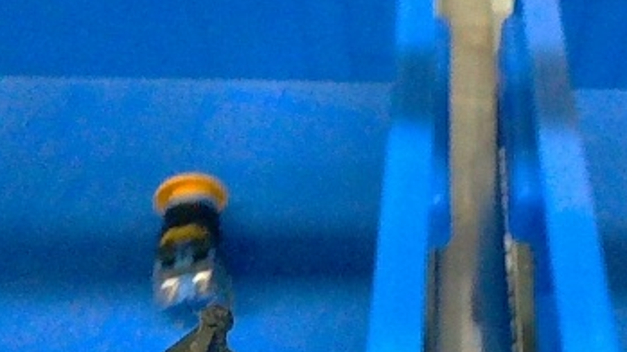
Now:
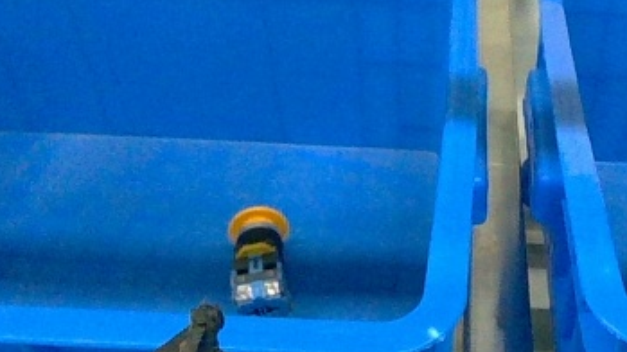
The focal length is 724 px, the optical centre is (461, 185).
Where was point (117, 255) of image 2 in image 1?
[23, 236]
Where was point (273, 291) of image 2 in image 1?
[206, 287]
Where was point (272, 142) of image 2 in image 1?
[201, 79]
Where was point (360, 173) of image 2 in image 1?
[307, 116]
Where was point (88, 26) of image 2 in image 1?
out of view
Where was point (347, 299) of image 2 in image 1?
[296, 283]
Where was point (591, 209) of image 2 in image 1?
[584, 268]
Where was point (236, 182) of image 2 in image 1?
[160, 133]
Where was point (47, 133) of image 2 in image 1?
out of view
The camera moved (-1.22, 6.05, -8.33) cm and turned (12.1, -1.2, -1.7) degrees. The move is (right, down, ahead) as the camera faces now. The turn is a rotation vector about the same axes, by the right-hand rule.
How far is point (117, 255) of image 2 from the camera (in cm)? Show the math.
Same point in image 1: (23, 236)
Lens distortion: small
With the camera's turn undone = (23, 236) rotated by (-12.1, 1.2, 1.7) degrees = (25, 379)
Disparity in y = 379 − 255 = 124 px
Pixels from centre = 379 − 185 = 194 px
Depth = (focal length × move down − pixels from centre × move ahead) ÷ disparity = (724 × 6.05 − 194 × (-8.33)) ÷ 124 = (4380.2 − (-1616.02)) ÷ 124 = 5996.22 ÷ 124 = 48.4 cm
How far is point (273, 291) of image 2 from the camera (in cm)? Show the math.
Same point in image 1: (206, 287)
Lens distortion: small
With the camera's turn undone = (206, 287) rotated by (-12.1, 1.2, 1.7) degrees = (205, 441)
Disparity in y = 441 − 291 = 150 px
Pixels from centre = 441 − 185 = 256 px
Depth = (focal length × move down − pixels from centre × move ahead) ÷ disparity = (724 × 6.05 − 256 × (-8.33)) ÷ 150 = (4380.2 − (-2132.48)) ÷ 150 = 6512.68 ÷ 150 = 43.4 cm
